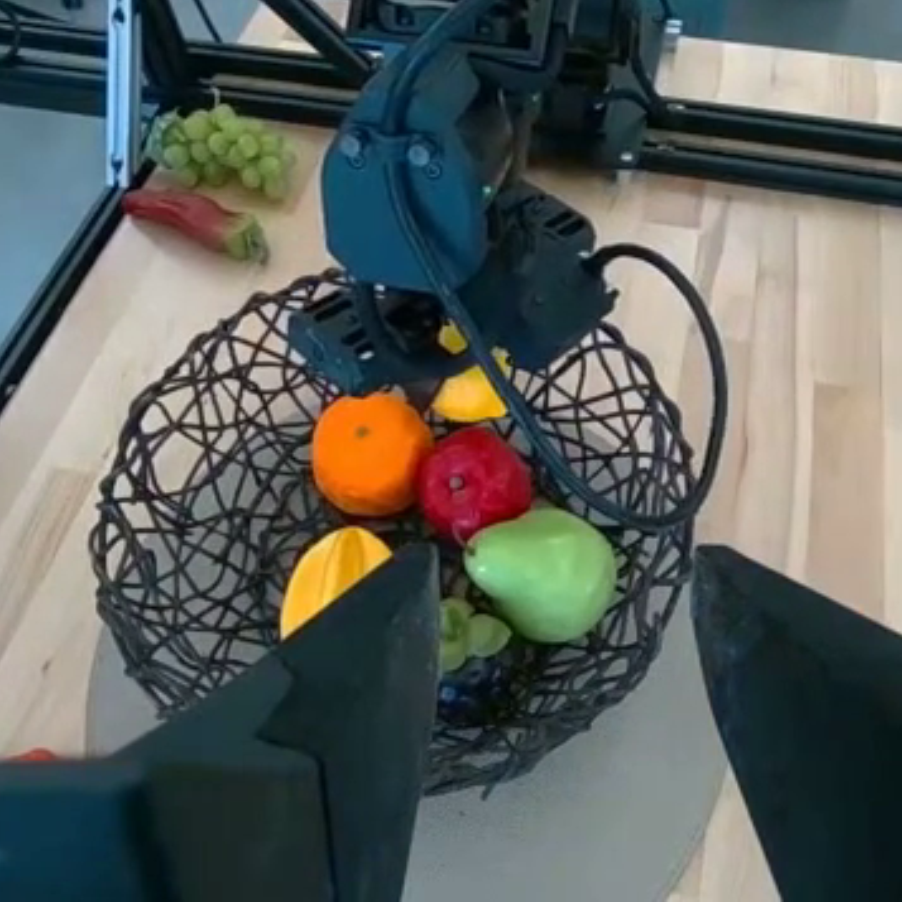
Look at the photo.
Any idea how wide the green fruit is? Roughly 7.5cm.
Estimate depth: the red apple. Roughly 47.5cm.
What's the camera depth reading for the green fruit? Roughly 42.9cm.
